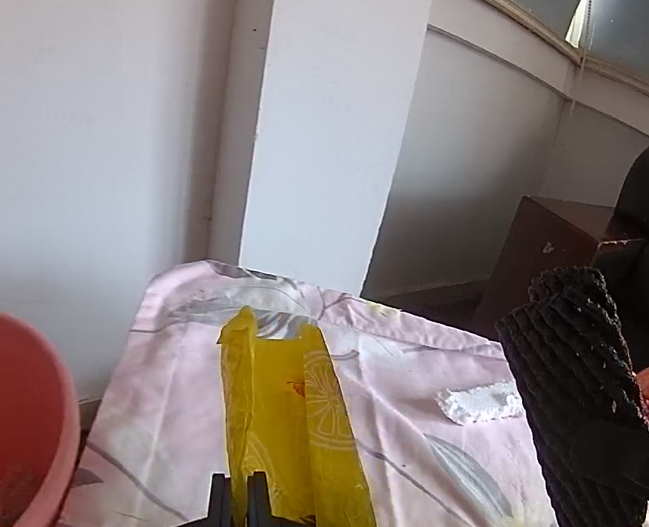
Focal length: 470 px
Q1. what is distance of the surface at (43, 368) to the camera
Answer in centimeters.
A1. Approximately 23 cm.

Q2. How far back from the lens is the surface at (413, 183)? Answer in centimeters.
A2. The surface at (413, 183) sits about 119 cm away.

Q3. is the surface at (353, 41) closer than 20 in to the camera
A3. No

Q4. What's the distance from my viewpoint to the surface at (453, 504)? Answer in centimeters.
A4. Roughly 25 cm.

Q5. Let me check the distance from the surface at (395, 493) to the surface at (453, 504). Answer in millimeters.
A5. Around 40 mm.

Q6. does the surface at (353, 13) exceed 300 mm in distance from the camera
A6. Yes

